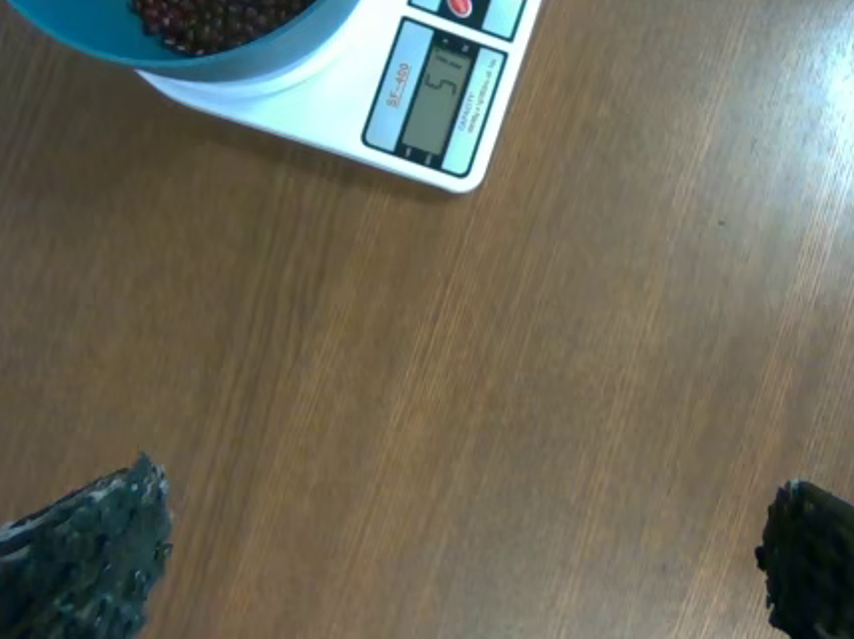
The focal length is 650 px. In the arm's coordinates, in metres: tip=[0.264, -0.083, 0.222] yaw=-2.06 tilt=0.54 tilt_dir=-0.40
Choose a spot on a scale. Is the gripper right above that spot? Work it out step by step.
Scale: pixel (393, 98)
Spot straight below the gripper: (498, 385)
Error right in the image ≈ -0.053 m
Error up in the image ≈ 0.142 m
Image right, in the arm's axes = (cos(yaw), sin(yaw)) = (cos(-2.06), sin(-2.06)) = (-0.470, -0.883)
Image up, in the arm's axes = (-sin(yaw), cos(yaw)) = (0.883, -0.470)
Move = error right * image right + error up * image up = -0.053 * (-0.470, -0.883) + 0.142 * (0.883, -0.470) = (0.150, -0.020) m
Goal = tip + move = (0.264, -0.083) + (0.150, -0.020) = (0.414, -0.103) m
Length of the move = sqrt(0.150^2 + (-0.020)^2) = 0.151 m
Lined up (within 0.02 m)? 0.151 >= 0.02, so no
